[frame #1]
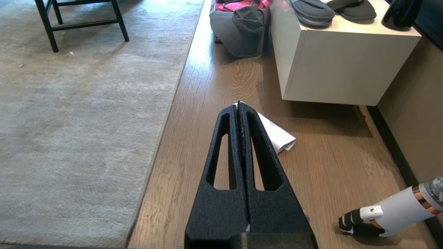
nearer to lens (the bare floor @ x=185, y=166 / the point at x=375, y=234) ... The point at x=375, y=234.
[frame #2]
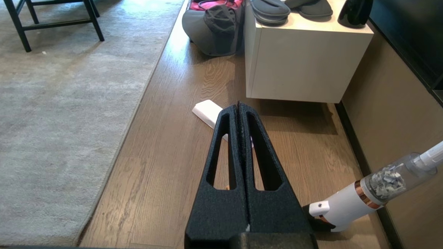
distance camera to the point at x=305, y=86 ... 37.6 inches.
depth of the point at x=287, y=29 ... 31.4 inches.
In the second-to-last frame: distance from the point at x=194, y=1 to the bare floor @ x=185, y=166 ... 61.6 inches.
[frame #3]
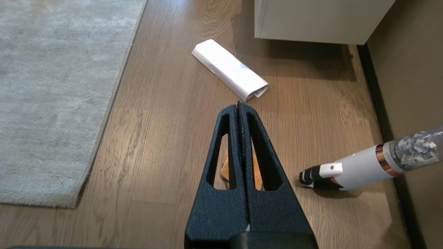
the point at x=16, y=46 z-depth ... 36.7 inches.
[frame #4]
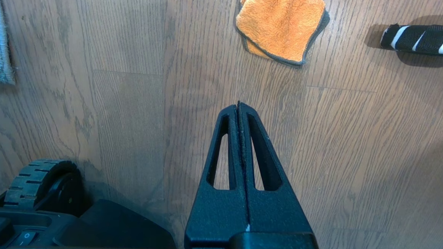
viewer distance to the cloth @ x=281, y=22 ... 14.5 inches.
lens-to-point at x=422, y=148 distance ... 19.1 inches.
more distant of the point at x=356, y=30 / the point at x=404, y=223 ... The point at x=404, y=223.
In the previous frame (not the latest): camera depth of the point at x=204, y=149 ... 30.1 inches.
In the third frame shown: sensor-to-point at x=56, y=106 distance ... 32.0 inches.
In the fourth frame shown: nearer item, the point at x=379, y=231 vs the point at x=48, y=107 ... The point at x=48, y=107.
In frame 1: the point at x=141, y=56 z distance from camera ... 53.8 inches.
